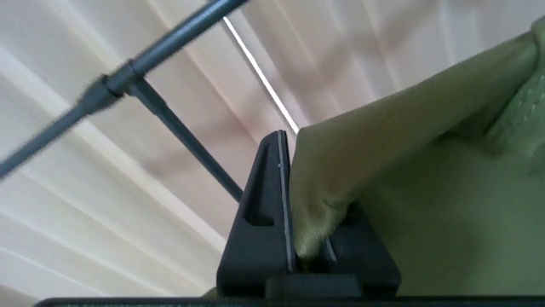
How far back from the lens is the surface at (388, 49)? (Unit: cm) 53.6 cm
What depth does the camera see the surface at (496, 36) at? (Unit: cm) 54.1 cm
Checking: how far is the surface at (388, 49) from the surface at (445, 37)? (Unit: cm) 11.2 cm
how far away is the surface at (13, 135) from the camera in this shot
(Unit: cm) 56.4 cm
